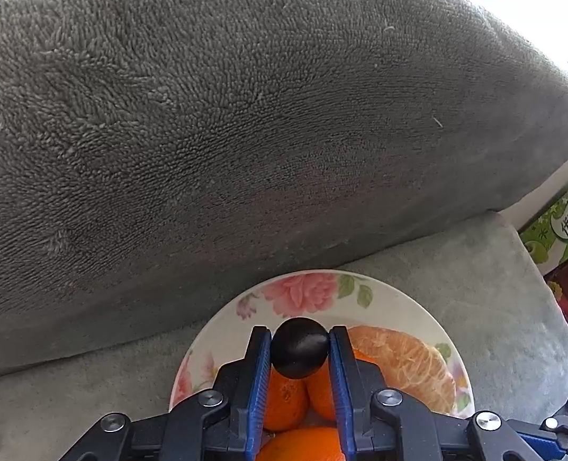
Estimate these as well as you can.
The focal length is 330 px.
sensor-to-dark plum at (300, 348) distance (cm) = 10.8
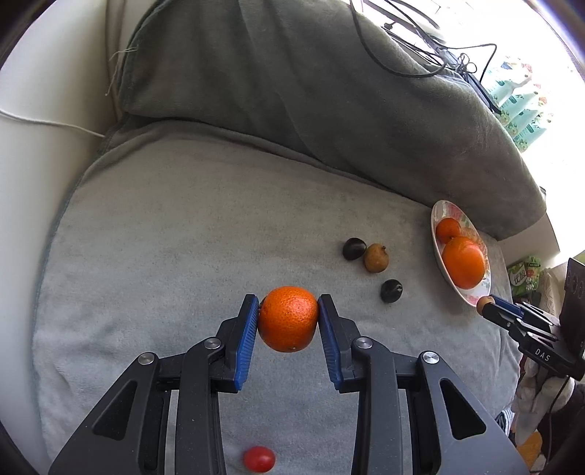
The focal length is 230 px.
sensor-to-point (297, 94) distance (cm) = 18.7
